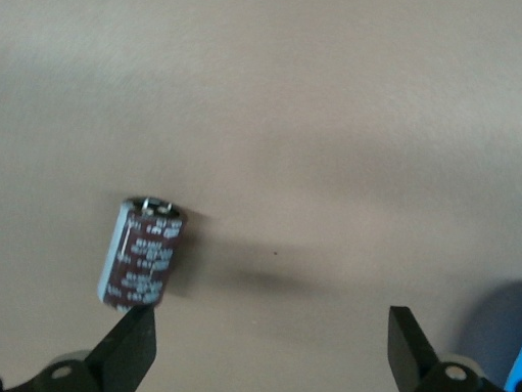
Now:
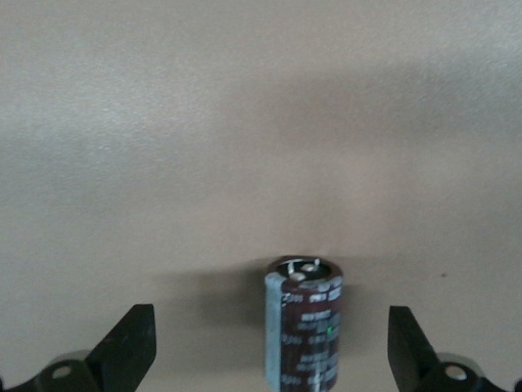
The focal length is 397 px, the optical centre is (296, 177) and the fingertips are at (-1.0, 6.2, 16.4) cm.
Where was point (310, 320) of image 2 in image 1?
[142, 246]
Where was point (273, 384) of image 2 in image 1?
[100, 291]
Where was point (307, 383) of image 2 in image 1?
[127, 298]
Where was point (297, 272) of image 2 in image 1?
[149, 207]
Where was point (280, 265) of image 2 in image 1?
[139, 199]
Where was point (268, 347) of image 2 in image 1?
[106, 260]
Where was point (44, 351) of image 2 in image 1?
out of view
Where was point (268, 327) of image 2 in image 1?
[111, 243]
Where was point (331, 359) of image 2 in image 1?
[153, 285]
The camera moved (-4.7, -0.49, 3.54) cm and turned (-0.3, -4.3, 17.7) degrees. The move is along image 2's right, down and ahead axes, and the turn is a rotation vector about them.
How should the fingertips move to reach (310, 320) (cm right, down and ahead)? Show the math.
Same point in image 1: (142, 246)
Lens distortion: small
Without the rotation = (142, 246) rotated by (0.3, 4.3, -17.7) degrees = (202, 280)
Parallax in x = 202 − 310 = -108 px
Pixels from centre = 202 − 296 = -94 px
Depth = (focal length × move right − pixels from centre × move ahead) / parallax = (397 × (-4.7) − (-94) × 3.54) / (-108) = (-1865.9 − (-332.76)) / (-108) = -1533.14 / (-108) = 14.2 cm
Right of the camera = (x − centre x) × depth / focal length = (310 − 296) × 14.2 / 397 = 0.5 cm
Down from the camera = (y − centre y) × depth / focal length = (320 − 177) × 14.2 / 397 = 5.1 cm
Offset = (right, down, depth) − fingertips = (0.5, 5.1, 14.2) − (-1.0, 6.2, 16.4) = (1.5, -1.1, -2.2) cm
Would closing now pinch that exact spot? maybe
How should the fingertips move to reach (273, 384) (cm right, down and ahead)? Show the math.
Same point in image 1: (100, 291)
Lens distortion: small
Without the rotation = (100, 291) rotated by (0.3, 4.3, -17.7) degrees = (177, 333)
Parallax in x = 177 − 273 = -96 px
Pixels from centre = 177 − 296 = -119 px
Depth = (focal length × move right − pixels from centre × move ahead) / parallax = (397 × (-4.7) − (-119) × 3.54) / (-96) = (-1865.9 − (-421.26)) / (-96) = -1444.64 / (-96) = 15.0 cm
Right of the camera = (x − centre x) × depth / focal length = (273 − 296) × 15.0 / 397 = -0.9 cm
Down from the camera = (y − centre y) × depth / focal length = (384 − 177) × 15.0 / 397 = 7.8 cm
Offset = (right, down, depth) − fingertips = (-0.9, 7.8, 15.0) − (-1.0, 6.2, 16.4) = (0.1, 1.6, -1.4) cm
Would closing now pinch that exact spot? maybe
